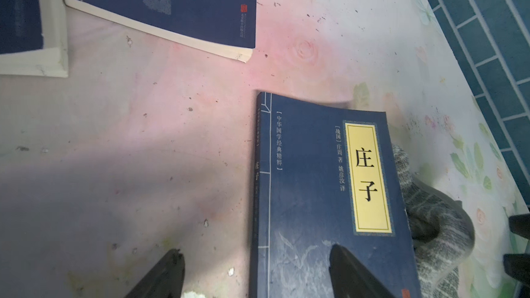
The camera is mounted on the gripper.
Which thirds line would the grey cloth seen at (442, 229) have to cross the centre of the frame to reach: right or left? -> Left.
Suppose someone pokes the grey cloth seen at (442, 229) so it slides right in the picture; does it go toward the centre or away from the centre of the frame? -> Away from the centre.
